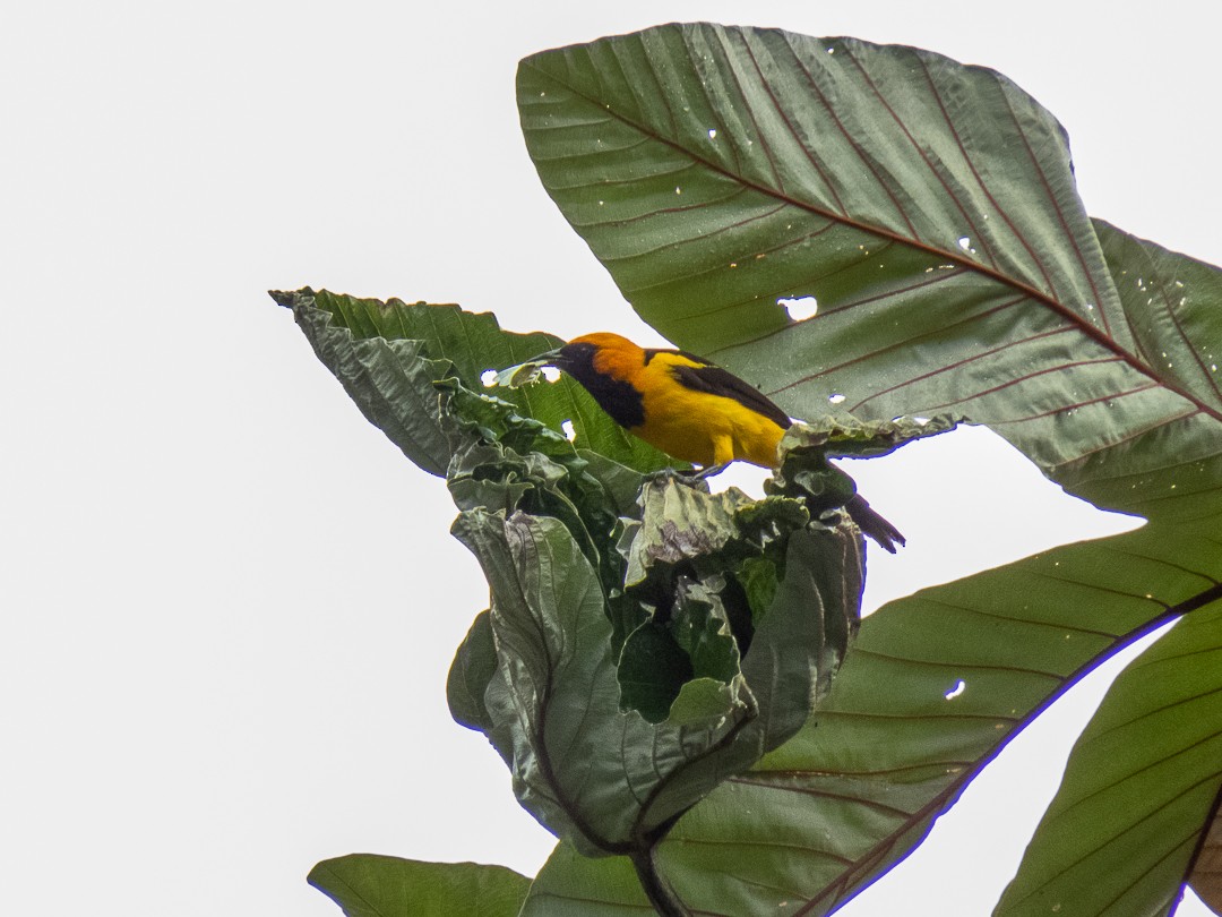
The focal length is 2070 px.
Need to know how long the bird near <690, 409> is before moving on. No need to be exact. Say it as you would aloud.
Eighteen centimetres.
